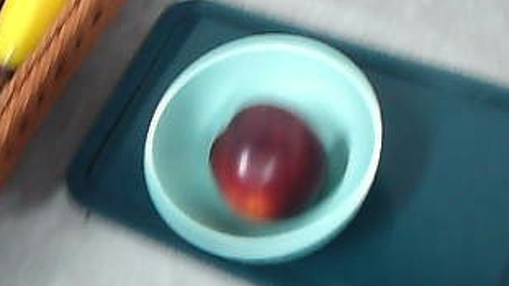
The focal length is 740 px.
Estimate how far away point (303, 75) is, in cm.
39.7
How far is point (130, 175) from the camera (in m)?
0.441
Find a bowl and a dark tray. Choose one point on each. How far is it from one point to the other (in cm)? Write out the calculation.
Bowl: at (295, 72), depth ≈ 39.8 cm
Dark tray: at (432, 265), depth ≈ 38.2 cm
Difference in the image plane ≈ 12.4 cm
Depth difference = 39.8 - 38.2 = 1.6 cm
Distance = √(difference in the image plane² + depth difference²) = √(12.4² + 1.6²) = 12.5 cm
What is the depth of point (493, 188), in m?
0.393
